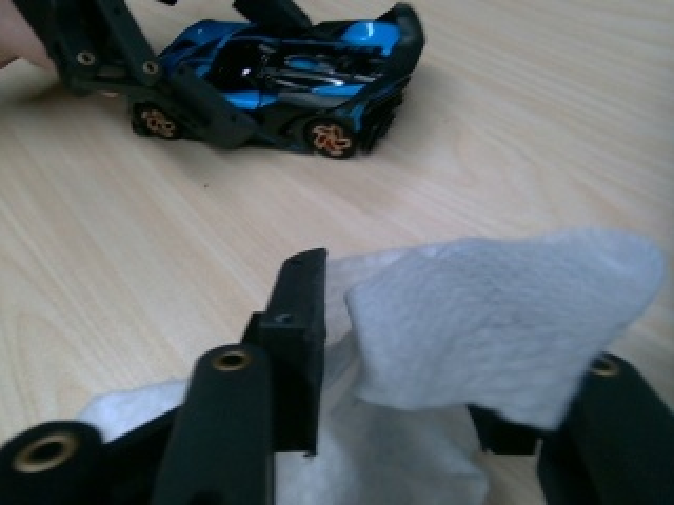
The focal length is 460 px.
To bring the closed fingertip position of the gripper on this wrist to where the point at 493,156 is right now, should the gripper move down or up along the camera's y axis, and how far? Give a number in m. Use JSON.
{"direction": "up", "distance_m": 0.046}

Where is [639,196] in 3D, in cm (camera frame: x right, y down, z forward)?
(11.1, -2.0, 16.6)

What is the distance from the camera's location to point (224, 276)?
177 mm

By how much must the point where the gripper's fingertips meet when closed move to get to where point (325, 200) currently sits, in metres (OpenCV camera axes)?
(-0.015, -0.028, 0.078)

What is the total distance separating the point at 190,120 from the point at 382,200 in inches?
3.56

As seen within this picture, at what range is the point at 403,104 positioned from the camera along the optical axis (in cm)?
21.6

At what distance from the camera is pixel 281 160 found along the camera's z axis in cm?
20.8

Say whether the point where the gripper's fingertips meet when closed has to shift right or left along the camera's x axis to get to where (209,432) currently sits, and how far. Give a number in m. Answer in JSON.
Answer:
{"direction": "left", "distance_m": 0.025}

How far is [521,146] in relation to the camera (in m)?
0.189

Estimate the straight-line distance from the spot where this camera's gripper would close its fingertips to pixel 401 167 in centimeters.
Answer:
9.4

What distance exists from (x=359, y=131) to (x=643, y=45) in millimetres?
145

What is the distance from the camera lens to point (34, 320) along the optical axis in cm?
18.0

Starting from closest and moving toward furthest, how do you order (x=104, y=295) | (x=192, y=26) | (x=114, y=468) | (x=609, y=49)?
(x=114, y=468)
(x=104, y=295)
(x=609, y=49)
(x=192, y=26)

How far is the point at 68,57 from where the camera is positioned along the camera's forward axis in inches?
6.64

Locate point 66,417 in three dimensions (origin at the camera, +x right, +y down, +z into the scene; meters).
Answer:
(-0.093, 0.057, 0.157)

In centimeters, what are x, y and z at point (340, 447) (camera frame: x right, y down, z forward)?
(0.1, 4.1, 9.6)

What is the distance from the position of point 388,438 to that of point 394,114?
0.148 m

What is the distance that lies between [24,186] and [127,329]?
0.115 meters

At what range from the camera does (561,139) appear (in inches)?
7.38

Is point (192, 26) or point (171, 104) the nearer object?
point (171, 104)

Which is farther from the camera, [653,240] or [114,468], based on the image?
[653,240]

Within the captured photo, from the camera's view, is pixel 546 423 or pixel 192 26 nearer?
pixel 546 423

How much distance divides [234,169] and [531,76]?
145 millimetres

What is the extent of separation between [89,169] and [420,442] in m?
0.209

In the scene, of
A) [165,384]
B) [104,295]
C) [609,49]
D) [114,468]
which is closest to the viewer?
[114,468]

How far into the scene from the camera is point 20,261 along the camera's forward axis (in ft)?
0.653

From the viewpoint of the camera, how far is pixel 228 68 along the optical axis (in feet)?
0.669
